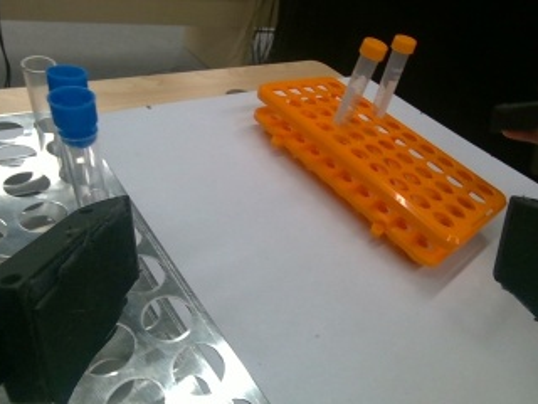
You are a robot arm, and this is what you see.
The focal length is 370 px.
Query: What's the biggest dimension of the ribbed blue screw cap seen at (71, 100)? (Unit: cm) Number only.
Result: 2.4
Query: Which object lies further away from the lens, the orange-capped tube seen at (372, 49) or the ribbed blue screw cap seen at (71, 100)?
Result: orange-capped tube
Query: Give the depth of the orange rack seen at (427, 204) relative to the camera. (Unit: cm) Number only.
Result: 29.8
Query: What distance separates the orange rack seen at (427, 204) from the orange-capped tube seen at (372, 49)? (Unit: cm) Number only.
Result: 13.6
